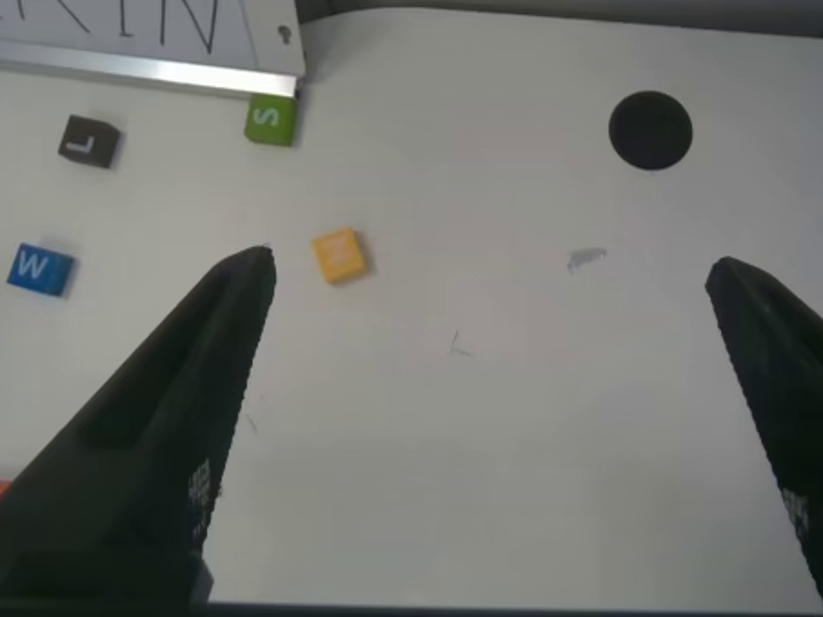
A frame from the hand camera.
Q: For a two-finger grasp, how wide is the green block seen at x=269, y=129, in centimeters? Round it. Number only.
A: 3
